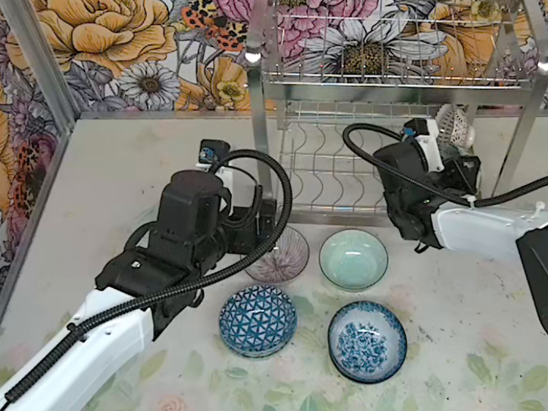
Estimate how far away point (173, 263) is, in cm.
61.2
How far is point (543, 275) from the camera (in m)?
0.56
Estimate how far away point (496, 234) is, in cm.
65.6
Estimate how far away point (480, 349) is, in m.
0.91
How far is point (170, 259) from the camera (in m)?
0.61
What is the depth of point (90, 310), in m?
0.53
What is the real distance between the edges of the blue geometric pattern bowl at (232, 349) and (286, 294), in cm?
11.4
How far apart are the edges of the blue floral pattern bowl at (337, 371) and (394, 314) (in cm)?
11.7
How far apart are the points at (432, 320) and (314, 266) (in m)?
0.21
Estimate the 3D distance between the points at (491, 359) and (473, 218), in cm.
32.9
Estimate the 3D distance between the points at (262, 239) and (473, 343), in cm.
40.9
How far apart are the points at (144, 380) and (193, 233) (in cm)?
37.9
